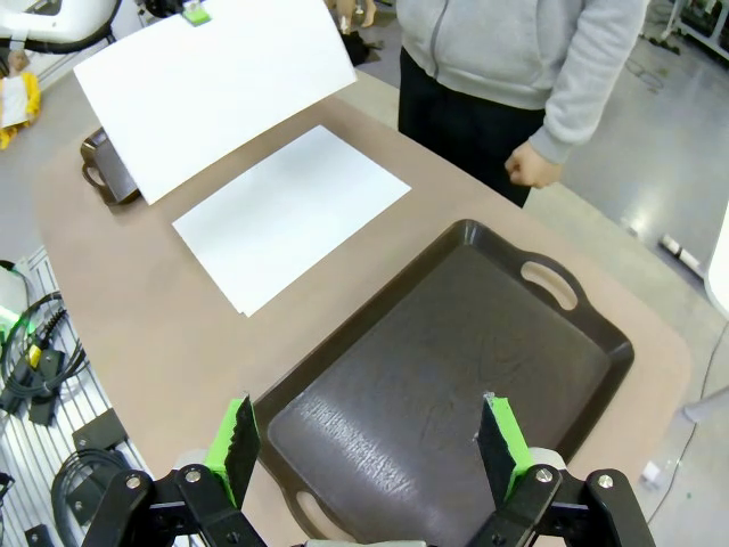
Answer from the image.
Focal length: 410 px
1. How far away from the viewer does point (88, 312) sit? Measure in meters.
approx. 0.521 m
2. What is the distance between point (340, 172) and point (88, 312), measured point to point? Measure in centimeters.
approx. 44.3 cm
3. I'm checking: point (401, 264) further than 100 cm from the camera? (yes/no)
no
